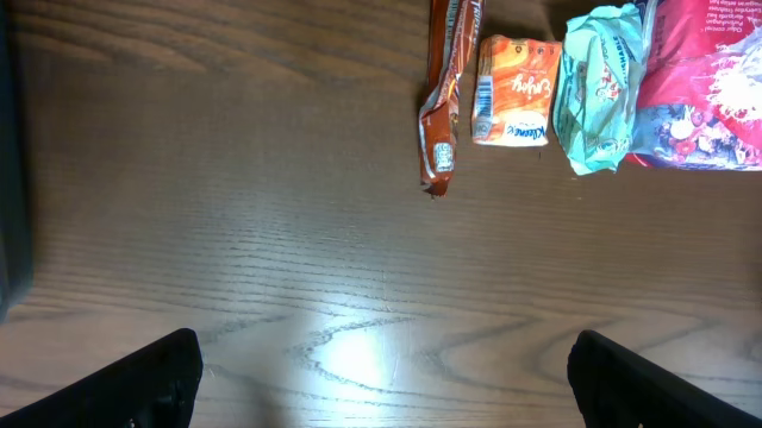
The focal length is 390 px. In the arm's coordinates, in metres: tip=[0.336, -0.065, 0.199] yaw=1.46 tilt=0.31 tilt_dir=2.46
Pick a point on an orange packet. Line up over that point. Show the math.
Orange packet: at (517, 61)
Going straight down, the gripper lands at: (336, 206)
Error right in the image: about 0.120 m
Error up in the image: about 0.105 m
Image right, in the arm's axes = (cos(yaw), sin(yaw)) = (cos(1.46), sin(1.46)) = (0.111, 0.994)
Image up, in the arm's axes = (-sin(yaw), cos(yaw)) = (-0.994, 0.111)
Move = error right * image right + error up * image up = 0.120 * (0.111, 0.994) + 0.105 * (-0.994, 0.111) = (-0.091, 0.131) m
Goal = tip + move = (0.336, -0.065) + (-0.091, 0.131) = (0.245, 0.066) m
Distance to move = sqrt((-0.091)^2 + 0.131^2) = 0.160 m
Lined up before the move (within 0.02 m)? 0.160 >= 0.02, so no
